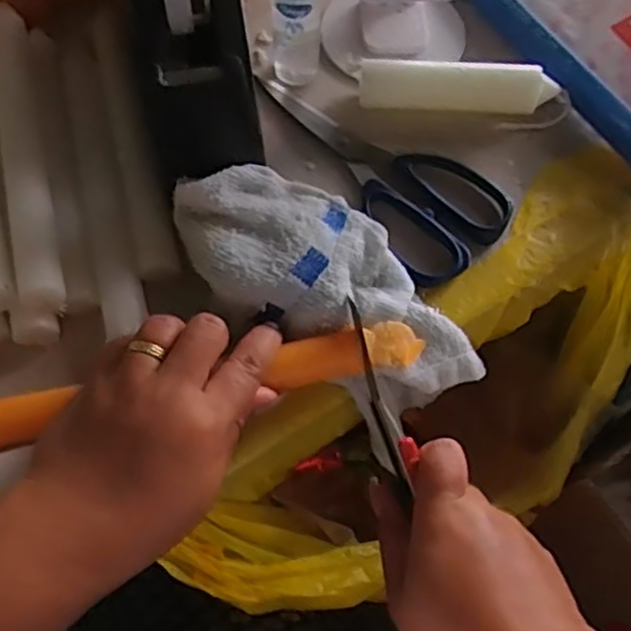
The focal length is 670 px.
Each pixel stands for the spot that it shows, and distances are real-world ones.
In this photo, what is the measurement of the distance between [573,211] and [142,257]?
0.247m

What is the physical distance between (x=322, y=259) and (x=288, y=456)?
0.105 meters

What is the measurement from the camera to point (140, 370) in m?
0.286

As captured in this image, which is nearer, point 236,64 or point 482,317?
point 236,64

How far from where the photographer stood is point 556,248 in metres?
0.382

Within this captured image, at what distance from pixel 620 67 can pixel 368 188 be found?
231mm

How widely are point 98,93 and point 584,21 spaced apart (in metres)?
0.356

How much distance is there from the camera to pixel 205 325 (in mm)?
299

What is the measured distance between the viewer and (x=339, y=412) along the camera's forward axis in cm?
35.1

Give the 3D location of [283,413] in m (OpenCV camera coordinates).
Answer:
(-0.016, 0.049, 0.333)

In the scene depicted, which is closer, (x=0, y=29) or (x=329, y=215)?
(x=329, y=215)

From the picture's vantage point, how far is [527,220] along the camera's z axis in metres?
0.387

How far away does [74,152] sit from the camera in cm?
37.8

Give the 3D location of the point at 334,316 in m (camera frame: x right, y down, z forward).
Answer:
(0.010, 0.001, 0.337)

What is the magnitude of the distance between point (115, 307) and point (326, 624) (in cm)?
24.5

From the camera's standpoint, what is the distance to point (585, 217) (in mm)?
390

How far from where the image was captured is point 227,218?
1.122 feet

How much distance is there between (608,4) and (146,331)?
431mm

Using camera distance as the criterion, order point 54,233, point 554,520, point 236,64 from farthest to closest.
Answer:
point 554,520, point 54,233, point 236,64

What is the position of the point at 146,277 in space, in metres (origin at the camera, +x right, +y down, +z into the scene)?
(-0.090, -0.021, 0.356)

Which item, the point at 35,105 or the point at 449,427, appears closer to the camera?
the point at 35,105

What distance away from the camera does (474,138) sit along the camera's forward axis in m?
0.416

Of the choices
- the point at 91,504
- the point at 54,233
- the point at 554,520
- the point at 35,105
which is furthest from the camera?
the point at 554,520
